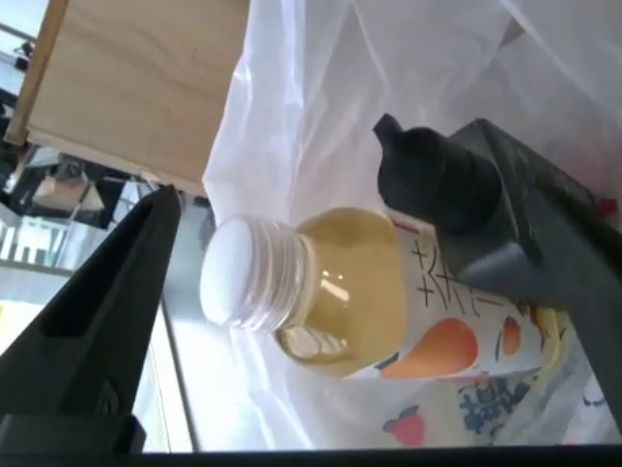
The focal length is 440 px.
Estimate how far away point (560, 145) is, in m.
0.23
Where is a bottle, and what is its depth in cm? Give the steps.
Pixel: (338, 283)
Opposite edges: (377, 376), (381, 215)
Size in pixels = √((381 − 377)² + (376 − 215)²) = 161 px
Physical size ≈ 6.1 cm
Distance from the camera = focal length × physical size / size in pixels = 440 × 6.1 / 161 = 16.7 cm
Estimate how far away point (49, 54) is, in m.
0.47
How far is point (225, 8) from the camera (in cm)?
49.6
